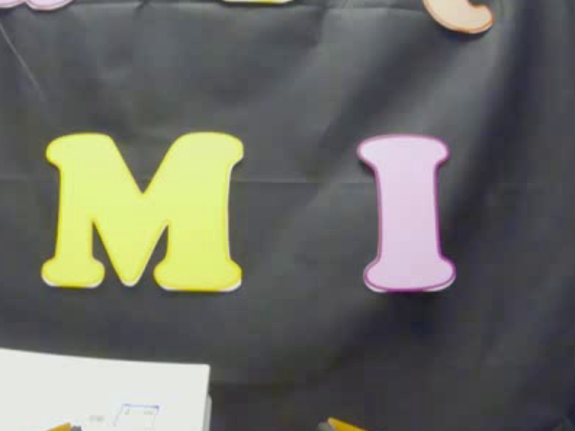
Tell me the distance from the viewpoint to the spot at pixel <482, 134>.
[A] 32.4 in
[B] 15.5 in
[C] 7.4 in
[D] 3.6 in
[A]
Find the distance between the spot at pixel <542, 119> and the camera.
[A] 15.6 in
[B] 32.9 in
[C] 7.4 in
[B]
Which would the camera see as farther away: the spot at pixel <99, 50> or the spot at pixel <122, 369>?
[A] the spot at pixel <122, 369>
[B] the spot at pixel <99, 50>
[B]
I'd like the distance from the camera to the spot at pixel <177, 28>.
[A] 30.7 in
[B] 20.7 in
[A]
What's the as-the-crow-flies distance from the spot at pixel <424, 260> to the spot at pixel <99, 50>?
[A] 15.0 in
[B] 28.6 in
[B]
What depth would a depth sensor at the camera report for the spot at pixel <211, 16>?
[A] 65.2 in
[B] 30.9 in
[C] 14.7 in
[B]
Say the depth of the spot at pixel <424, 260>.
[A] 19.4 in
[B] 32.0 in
[B]
